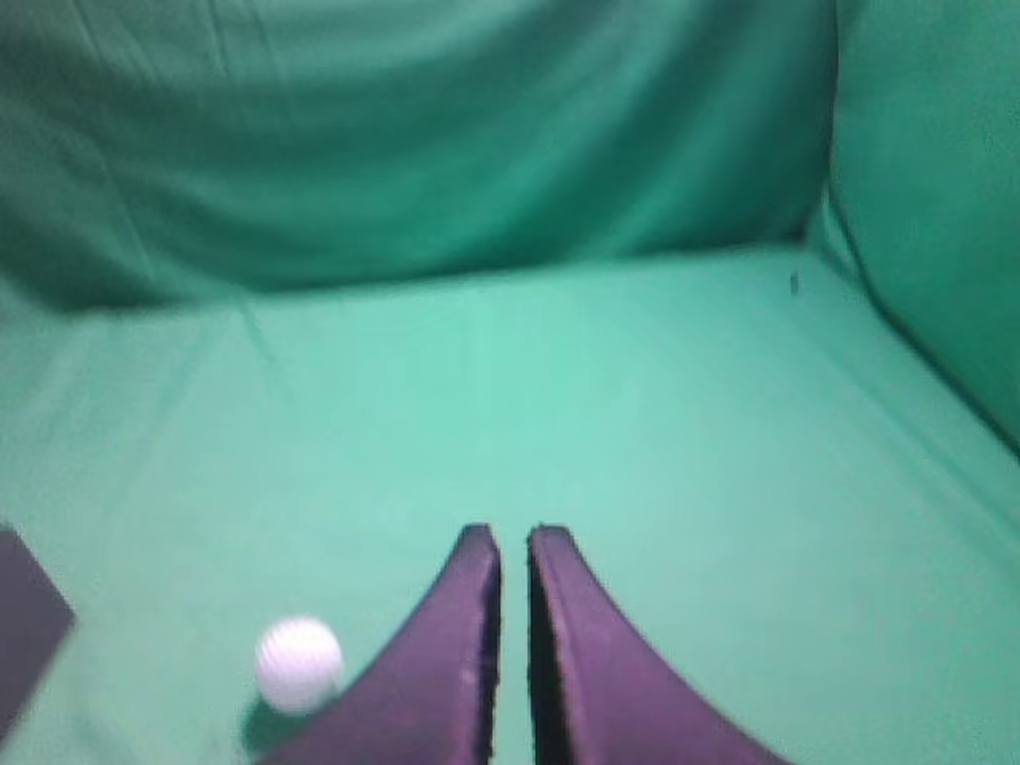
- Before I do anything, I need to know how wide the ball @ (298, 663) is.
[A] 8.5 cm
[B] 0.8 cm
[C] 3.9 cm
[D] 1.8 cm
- C
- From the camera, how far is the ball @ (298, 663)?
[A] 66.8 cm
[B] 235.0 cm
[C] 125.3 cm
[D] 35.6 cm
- D
